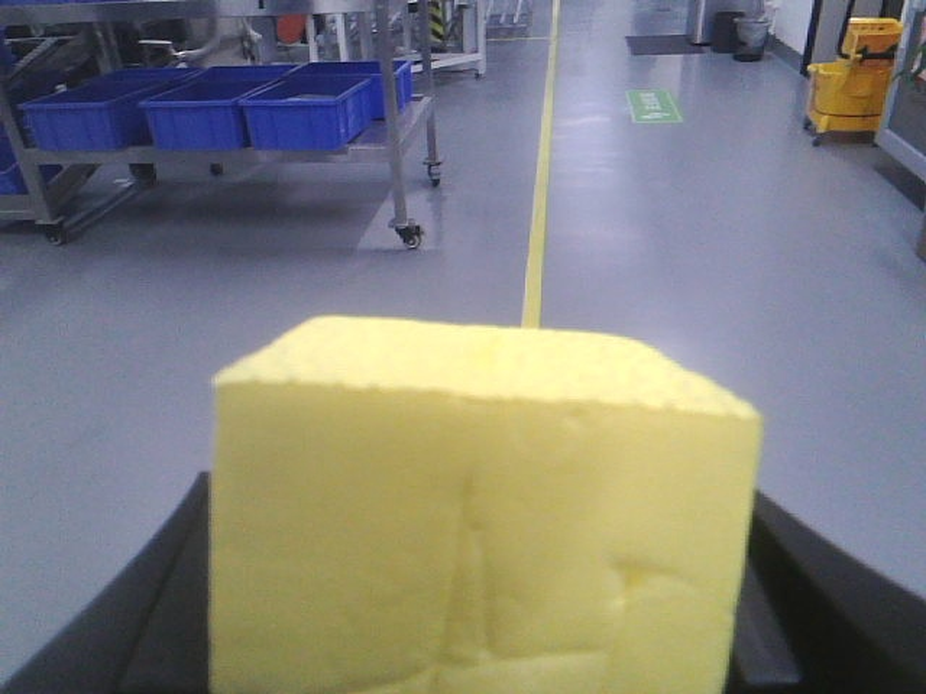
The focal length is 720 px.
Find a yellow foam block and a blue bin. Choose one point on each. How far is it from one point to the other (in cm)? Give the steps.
Yellow foam block: pixel (457, 509), depth ~ 7.6 cm
Blue bin: pixel (307, 112), depth ~ 248.9 cm
Difference across the image ~ 92.6 cm
Depth difference = 248.9 - 7.6 = 241.3 cm
Total distance = sqrt(difference across the image**2 + depth difference**2) = sqrt(92.6**2 + 241.3**2) = 258.5 cm
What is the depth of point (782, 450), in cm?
167.1
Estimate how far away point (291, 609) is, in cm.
7.7
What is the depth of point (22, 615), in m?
1.341
